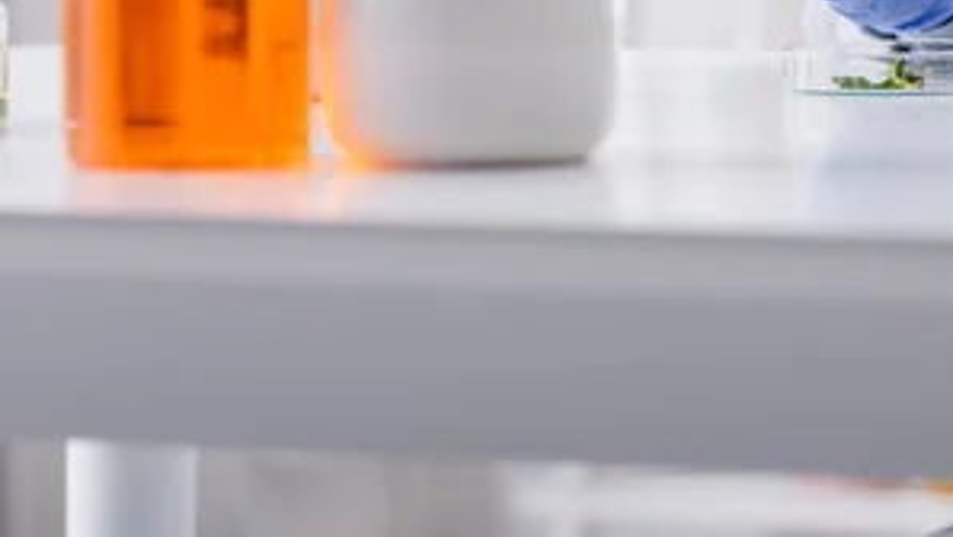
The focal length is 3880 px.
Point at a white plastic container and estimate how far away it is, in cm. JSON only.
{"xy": [468, 68], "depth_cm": 100.4}
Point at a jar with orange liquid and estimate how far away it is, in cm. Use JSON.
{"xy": [187, 39], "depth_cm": 100.4}
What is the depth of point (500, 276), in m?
0.875
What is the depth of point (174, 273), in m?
0.895
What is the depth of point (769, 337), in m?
0.858
